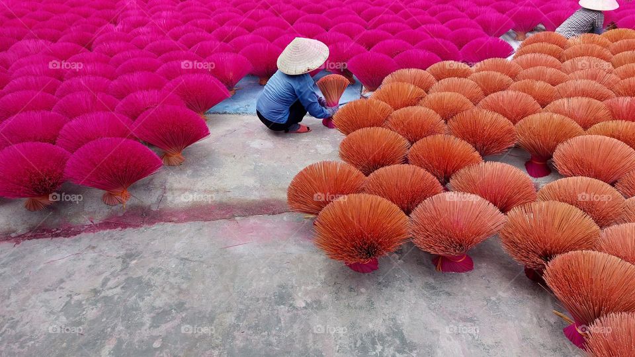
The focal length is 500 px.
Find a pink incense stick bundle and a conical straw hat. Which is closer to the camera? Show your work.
Pink incense stick bundle: pixel (112, 166), depth ≈ 315.1 cm
Conical straw hat: pixel (302, 56), depth ≈ 395.9 cm
Depths: 315.1 < 395.9
Closer: pink incense stick bundle
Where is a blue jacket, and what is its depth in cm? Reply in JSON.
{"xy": [288, 96], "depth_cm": 410.7}
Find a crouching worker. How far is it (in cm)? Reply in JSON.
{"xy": [294, 88], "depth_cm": 406.4}
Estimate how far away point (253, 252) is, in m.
2.929
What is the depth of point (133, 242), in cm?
304.2
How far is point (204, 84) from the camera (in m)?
4.300
